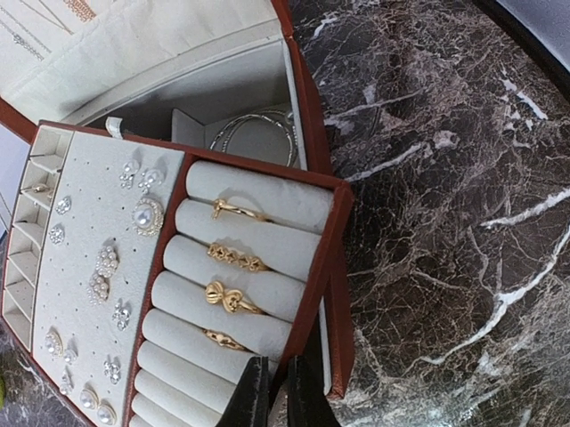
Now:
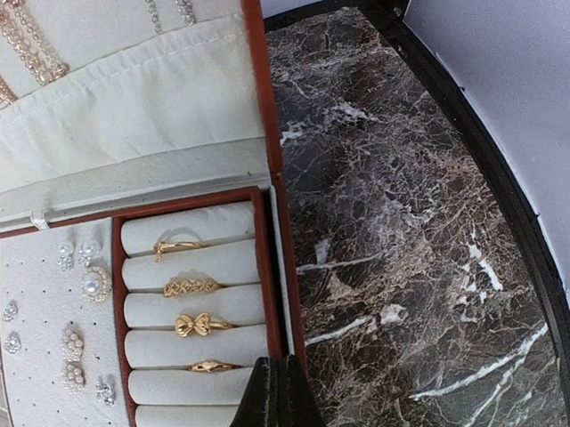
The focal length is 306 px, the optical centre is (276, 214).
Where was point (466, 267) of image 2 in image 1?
[504, 98]
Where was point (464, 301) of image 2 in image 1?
[511, 127]
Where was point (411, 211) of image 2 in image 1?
[441, 56]
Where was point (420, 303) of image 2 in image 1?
[469, 129]
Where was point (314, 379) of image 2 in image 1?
[382, 208]
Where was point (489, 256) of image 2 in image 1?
[525, 89]
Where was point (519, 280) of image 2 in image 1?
[563, 112]
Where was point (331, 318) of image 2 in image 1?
[389, 146]
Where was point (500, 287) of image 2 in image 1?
[544, 117]
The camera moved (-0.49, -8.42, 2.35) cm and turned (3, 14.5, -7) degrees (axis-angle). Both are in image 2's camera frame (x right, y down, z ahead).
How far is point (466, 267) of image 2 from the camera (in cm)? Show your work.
Same point in image 1: (504, 98)
Lens distortion: too large to triangulate
Depth by eye ≈ 16.4 cm
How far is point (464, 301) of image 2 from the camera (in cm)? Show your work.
Same point in image 1: (511, 127)
Lens distortion: too large to triangulate
Depth by eye ≈ 16.0 cm
